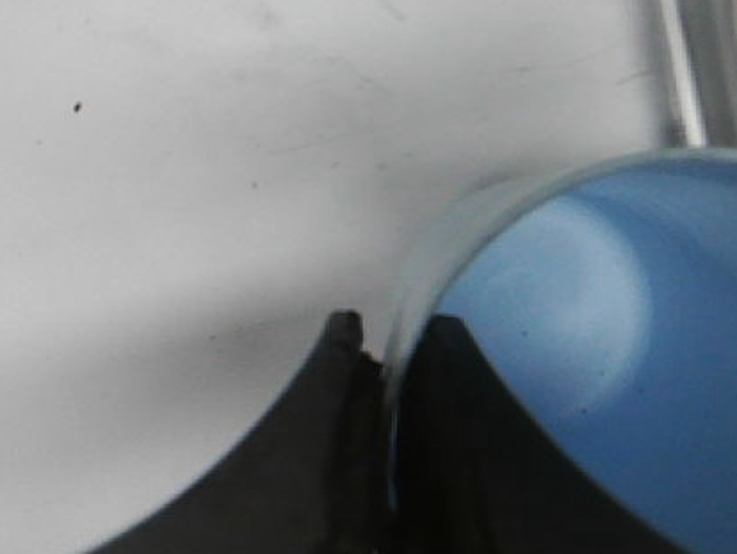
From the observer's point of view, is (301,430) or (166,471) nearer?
(301,430)

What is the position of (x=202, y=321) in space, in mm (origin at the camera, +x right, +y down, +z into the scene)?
(-39, 10, 211)

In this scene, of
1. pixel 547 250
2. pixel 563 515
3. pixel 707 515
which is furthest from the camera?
pixel 547 250

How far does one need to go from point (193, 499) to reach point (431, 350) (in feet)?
0.143

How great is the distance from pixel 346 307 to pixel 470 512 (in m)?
0.135

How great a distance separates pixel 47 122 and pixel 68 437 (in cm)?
7.4

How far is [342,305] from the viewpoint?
212 mm

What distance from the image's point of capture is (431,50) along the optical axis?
206 millimetres

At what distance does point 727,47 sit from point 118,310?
0.147m

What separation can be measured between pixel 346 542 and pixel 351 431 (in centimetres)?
2.1

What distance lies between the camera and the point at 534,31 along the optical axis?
20.6 centimetres

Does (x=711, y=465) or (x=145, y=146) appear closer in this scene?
(x=711, y=465)

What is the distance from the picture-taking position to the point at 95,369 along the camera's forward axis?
0.695ft

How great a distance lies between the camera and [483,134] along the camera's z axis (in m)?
0.209

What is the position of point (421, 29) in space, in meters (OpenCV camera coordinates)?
(0.013, -0.059, 0.205)

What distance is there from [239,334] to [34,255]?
51 millimetres

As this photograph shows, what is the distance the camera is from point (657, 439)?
17.7 centimetres

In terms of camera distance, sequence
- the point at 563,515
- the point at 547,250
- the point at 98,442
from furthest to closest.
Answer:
the point at 98,442 > the point at 547,250 > the point at 563,515

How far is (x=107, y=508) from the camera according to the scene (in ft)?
0.707

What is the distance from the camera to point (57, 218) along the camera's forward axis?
0.207 meters

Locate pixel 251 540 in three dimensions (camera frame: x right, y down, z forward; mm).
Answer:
(-9, 20, 70)

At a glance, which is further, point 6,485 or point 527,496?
point 6,485

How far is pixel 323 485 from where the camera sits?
0.264 ft
